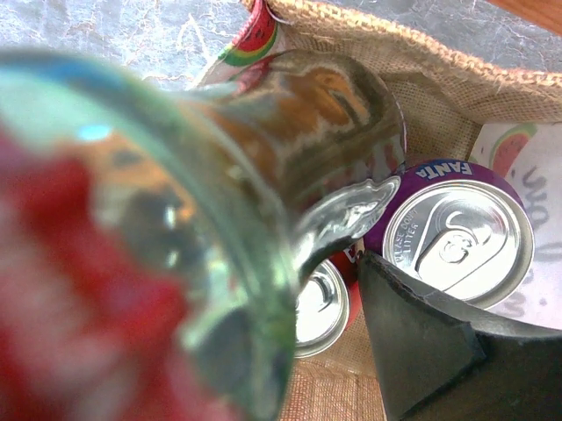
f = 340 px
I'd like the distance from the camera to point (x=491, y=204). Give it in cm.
13.6 centimeters

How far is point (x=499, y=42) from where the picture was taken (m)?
0.203 meters

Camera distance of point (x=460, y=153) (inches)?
8.5 inches

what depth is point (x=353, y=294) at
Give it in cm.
14.1 centimeters

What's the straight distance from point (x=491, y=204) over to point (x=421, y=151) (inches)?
3.6 inches

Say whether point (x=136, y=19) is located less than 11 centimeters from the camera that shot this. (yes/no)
No

